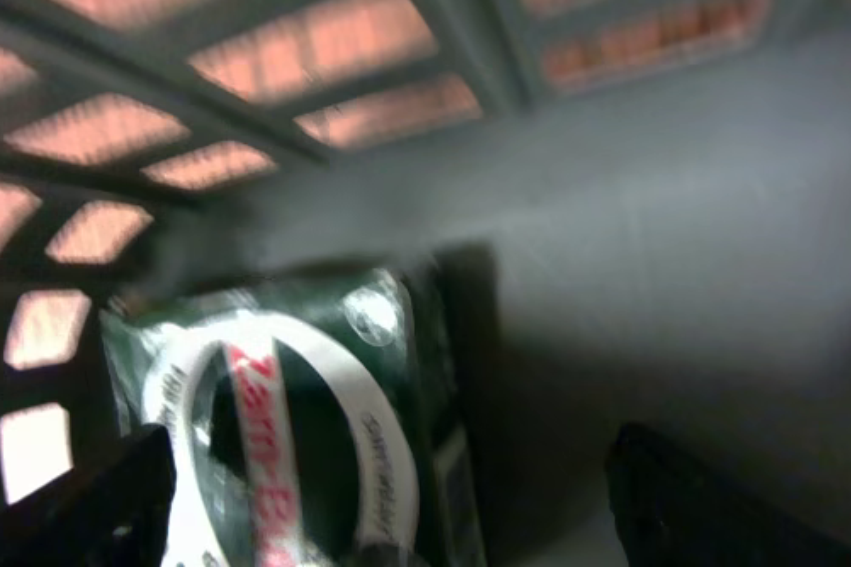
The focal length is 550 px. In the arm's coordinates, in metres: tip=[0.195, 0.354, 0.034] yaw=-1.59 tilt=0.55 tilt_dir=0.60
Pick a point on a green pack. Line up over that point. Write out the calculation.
Green pack: at (287, 370)
Where the gripper would land: (382, 457)
Gap right in the image ≈ -0.014 m
Gap up in the image ≈ 0.016 m
Image right, in the arm's axes = (cos(yaw), sin(yaw)) = (cos(-1.59), sin(-1.59)) = (-0.019, -1.000)
Image up, in the arm's axes = (-sin(yaw), cos(yaw)) = (1.000, -0.019)
Move = gap right · image right + gap up · image up = -0.014 · (-0.019, -1.000) + 0.016 · (1.000, -0.019) = (0.016, 0.014) m
Target = tip + move = (0.195, 0.354) + (0.016, 0.014) = (0.211, 0.368) m
Distance to move = √(0.016² + 0.014²) = 0.021 m
Lined up already (within 0.02 m)? 0.021 ≥ 0.02, so no
